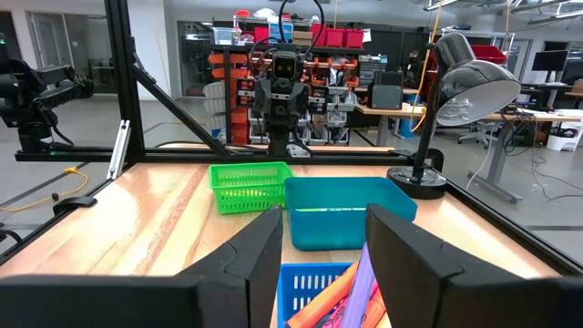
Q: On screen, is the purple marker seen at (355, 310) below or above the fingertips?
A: below
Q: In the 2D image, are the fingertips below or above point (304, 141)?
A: below
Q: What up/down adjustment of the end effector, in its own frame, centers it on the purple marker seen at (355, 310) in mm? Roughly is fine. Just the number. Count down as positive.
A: 150
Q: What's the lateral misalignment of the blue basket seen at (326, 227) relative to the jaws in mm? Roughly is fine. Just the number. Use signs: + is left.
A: -35
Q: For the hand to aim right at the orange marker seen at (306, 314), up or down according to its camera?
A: down
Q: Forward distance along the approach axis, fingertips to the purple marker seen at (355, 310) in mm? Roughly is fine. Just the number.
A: 97
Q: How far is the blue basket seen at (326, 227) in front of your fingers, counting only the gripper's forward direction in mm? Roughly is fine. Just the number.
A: 251
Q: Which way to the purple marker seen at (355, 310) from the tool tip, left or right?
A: right
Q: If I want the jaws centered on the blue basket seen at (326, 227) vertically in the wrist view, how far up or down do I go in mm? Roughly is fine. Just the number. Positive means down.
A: 165
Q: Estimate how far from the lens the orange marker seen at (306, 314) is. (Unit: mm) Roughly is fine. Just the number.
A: 256
